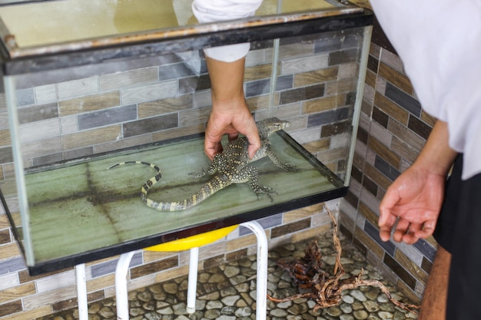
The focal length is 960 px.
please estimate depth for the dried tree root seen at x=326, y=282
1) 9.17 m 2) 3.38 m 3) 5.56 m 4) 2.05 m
2
